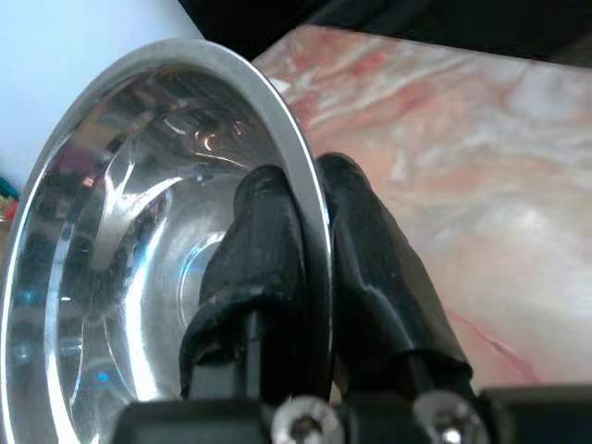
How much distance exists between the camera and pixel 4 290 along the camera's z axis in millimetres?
150

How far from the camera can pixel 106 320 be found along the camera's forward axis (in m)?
0.155

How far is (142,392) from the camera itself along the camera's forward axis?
0.467 feet

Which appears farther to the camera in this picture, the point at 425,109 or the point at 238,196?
the point at 425,109

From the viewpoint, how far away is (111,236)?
158mm

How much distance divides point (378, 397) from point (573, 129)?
185 mm

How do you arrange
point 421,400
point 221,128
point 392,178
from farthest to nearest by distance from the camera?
point 392,178
point 221,128
point 421,400

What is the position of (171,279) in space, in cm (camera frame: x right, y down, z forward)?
(-5.0, 2.5, 14.9)

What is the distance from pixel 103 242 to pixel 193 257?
45 millimetres

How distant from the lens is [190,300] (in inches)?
5.59

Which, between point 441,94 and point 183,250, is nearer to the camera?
point 183,250

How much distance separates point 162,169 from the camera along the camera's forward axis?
0.148 meters

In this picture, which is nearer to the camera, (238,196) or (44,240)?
(238,196)

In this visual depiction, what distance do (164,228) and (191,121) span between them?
5.0 centimetres

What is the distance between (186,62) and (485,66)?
0.808ft

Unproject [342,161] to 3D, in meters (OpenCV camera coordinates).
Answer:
(0.010, -0.012, 0.078)

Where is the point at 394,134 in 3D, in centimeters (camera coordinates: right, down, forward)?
(7.3, -6.2, 27.3)

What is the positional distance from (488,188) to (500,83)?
100mm

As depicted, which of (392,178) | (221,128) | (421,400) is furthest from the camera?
(392,178)

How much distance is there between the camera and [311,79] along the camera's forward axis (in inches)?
21.35

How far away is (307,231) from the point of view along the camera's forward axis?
0.068 m

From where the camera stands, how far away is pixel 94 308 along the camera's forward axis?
15.7cm

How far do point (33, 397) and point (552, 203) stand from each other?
22.5 cm
